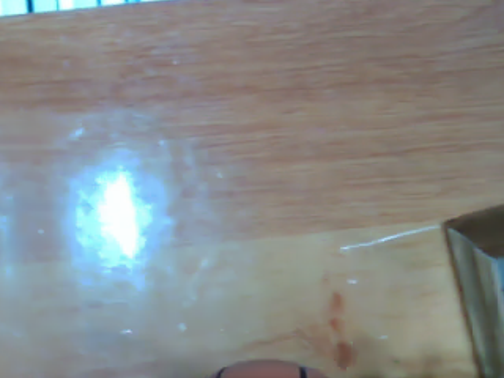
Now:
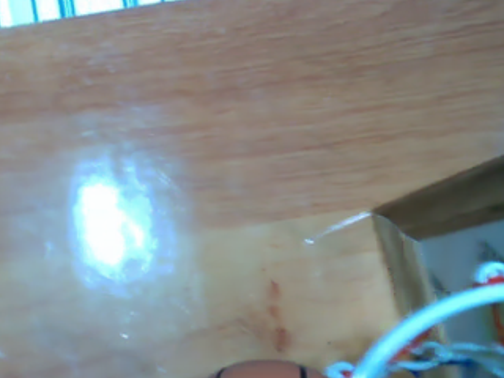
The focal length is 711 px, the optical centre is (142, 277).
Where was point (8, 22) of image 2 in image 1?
[69, 5]
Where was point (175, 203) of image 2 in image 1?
[237, 206]
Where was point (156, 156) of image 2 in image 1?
[219, 155]
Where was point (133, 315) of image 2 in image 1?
[187, 321]
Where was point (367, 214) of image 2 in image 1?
[437, 227]
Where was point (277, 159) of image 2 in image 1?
[347, 165]
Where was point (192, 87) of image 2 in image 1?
[261, 84]
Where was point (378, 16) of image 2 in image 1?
[460, 19]
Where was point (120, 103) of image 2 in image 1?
[184, 97]
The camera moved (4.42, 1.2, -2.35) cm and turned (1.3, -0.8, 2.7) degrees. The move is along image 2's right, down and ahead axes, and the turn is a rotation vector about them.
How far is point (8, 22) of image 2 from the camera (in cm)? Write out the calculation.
In image 1: (69, 5)
Lens distortion: small
With the camera's turn undone = (69, 5) rotated by (-1.3, 0.8, -2.7) degrees = (67, 27)
Parallax in x = 67 - 8 = 59 px
Pixels from centre = 67 - 142 = -75 px
Depth = (focal length * move right - pixels from centre * move ahead) / parallax = (711 * 4.42 - (-75) * (-2.35)) / 59 = (3142.62 - 176.25) / 59 = 2966.37 / 59 = 50.3 cm
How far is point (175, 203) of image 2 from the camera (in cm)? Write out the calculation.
In image 1: (237, 206)
Lens distortion: small
With the camera's turn undone = (237, 206) rotated by (-1.3, 0.8, -2.7) degrees = (244, 218)
Parallax in x = 244 - 175 = 69 px
Pixels from centre = 244 - 142 = 102 px
Depth = (focal length * move right - pixels from centre * move ahead) / parallax = (711 * 4.42 - 102 * (-2.35)) / 69 = (3142.62 - (-239.7)) / 69 = 3382.32 / 69 = 49.0 cm
